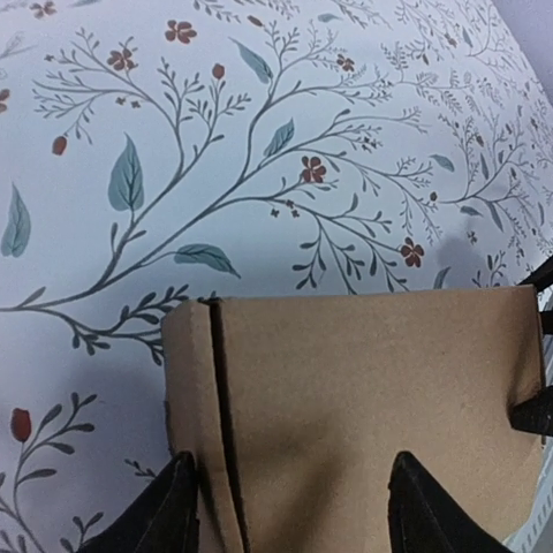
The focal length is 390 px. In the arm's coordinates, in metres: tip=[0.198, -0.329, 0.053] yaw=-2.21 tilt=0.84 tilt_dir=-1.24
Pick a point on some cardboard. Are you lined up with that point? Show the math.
Cardboard: pixel (298, 396)
Going straight down, the gripper lands at: (286, 470)
Gap right in the image: about 0.004 m
Gap up in the image: about 0.020 m
Image right, in the arm's axes = (cos(yaw), sin(yaw)) = (cos(-2.21), sin(-2.21)) = (-0.597, -0.803)
Image up, in the arm's axes = (-sin(yaw), cos(yaw)) = (0.803, -0.597)
Move = gap right * image right + gap up * image up = 0.004 * (-0.597, -0.803) + 0.020 * (0.803, -0.597) = (0.014, -0.015) m
Target = tip + move = (0.198, -0.329) + (0.014, -0.015) = (0.212, -0.344) m
Distance to move = sqrt(0.014^2 + (-0.015)^2) = 0.021 m
Lined up (within 0.02 m)? 0.021 >= 0.02, so no
